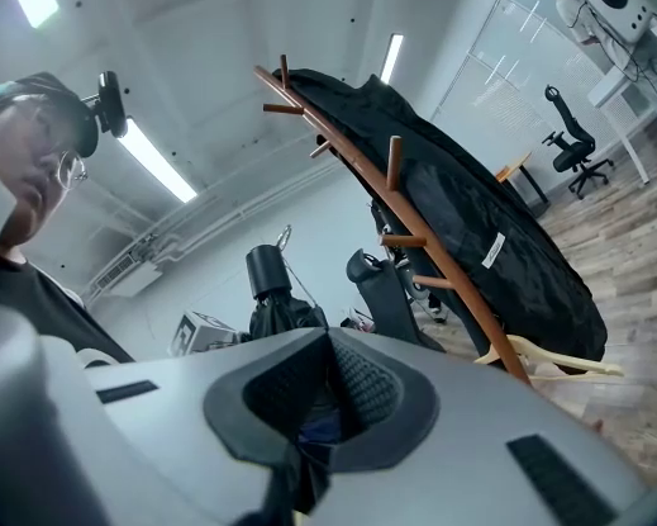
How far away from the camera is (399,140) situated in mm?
261

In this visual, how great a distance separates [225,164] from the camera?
113.79 inches

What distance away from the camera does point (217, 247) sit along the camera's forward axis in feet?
10.193

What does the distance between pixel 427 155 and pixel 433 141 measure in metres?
0.034

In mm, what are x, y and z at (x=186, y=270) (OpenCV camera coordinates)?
(-2504, 190, 2975)

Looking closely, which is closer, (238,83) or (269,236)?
(238,83)

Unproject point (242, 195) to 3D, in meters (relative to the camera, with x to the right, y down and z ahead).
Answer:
(-1.526, -1.153, 3.070)

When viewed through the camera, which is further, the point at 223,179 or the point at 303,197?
the point at 303,197

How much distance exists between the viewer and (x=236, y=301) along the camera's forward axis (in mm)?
2991

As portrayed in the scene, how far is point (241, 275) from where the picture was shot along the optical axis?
10.079ft

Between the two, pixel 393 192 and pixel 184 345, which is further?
pixel 393 192

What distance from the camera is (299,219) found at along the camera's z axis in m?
3.349

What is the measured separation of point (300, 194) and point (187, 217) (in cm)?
203.4

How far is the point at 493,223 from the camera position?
0.246 m

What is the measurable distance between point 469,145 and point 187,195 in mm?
4680

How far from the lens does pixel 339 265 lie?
3.274 m

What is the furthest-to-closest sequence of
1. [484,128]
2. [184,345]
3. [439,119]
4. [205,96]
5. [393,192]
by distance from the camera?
1. [439,119]
2. [484,128]
3. [205,96]
4. [393,192]
5. [184,345]

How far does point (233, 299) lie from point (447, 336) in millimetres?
3020

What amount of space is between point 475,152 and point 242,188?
4.378 m

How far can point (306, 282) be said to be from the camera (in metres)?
3.169

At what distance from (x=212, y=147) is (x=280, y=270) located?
11.211ft

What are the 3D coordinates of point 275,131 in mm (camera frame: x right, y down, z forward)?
(-1003, -2399, 2964)

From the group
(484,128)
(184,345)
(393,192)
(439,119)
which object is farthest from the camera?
(439,119)
